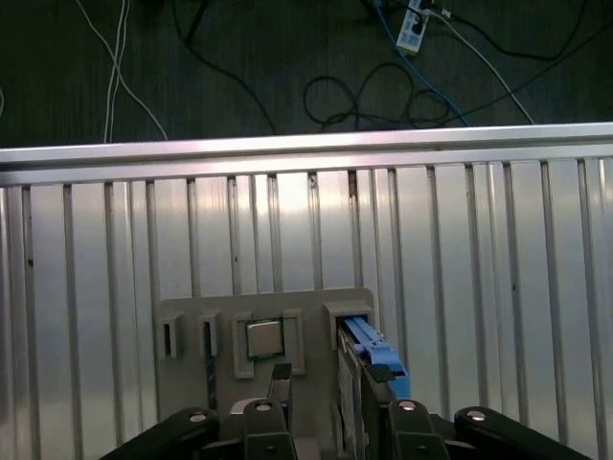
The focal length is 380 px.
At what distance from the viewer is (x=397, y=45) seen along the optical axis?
1.233 metres

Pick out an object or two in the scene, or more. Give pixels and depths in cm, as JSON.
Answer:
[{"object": "processor chip", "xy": [261, 337], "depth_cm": 35.3}]

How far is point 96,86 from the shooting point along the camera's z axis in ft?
3.945

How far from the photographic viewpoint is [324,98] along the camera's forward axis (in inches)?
48.19

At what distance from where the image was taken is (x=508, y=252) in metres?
0.386

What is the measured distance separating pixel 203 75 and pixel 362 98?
1.694 feet

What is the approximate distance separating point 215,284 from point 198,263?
2.7 cm

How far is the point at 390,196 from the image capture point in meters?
0.386

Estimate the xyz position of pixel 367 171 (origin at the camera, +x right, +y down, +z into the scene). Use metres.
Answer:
(0.063, -0.063, 0.381)

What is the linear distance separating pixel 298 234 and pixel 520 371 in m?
0.265

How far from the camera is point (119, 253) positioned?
0.369 m

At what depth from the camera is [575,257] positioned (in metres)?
0.387

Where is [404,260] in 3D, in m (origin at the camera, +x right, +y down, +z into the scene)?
(0.100, 0.026, 0.380)

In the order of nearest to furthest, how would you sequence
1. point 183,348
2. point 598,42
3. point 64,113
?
point 183,348 < point 64,113 < point 598,42

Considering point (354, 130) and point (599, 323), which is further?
point (354, 130)

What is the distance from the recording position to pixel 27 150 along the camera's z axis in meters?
0.365

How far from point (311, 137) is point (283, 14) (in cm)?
105.0
